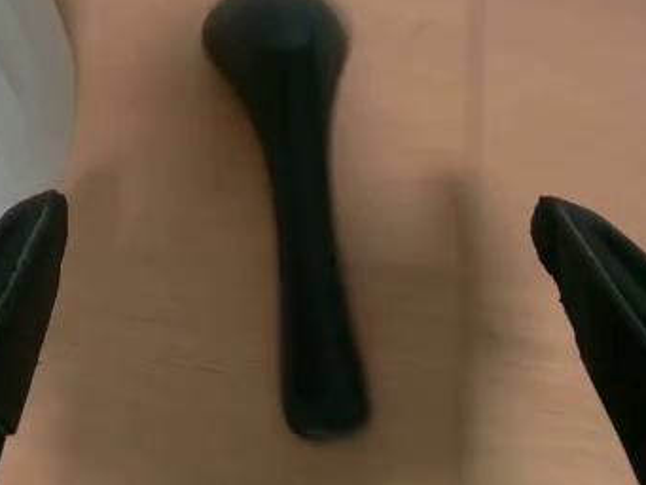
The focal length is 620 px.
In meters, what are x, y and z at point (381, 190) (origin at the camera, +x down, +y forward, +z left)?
(-0.018, 0.215, -0.019)

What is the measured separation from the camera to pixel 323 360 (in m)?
0.178

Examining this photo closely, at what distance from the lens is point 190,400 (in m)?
0.175

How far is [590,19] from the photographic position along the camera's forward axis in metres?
0.267

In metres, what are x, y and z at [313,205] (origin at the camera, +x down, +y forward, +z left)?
(-0.011, 0.190, 0.003)

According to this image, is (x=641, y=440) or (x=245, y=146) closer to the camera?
(x=641, y=440)

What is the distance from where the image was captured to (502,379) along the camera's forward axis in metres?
0.190

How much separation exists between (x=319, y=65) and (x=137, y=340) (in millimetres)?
106

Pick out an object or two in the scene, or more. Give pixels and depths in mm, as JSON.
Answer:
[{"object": "black spoon", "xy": [290, 211], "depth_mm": 188}]

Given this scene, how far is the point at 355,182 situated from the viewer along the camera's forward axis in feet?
0.703

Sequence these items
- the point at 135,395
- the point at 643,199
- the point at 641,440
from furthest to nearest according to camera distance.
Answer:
the point at 643,199 → the point at 135,395 → the point at 641,440

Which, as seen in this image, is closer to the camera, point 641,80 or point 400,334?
point 400,334

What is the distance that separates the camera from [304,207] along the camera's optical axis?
0.620ft

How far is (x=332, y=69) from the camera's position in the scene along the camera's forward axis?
0.210 metres

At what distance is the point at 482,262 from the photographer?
207 mm

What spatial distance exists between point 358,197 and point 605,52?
0.127 m

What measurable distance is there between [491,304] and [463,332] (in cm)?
1.4

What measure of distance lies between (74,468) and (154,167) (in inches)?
3.76
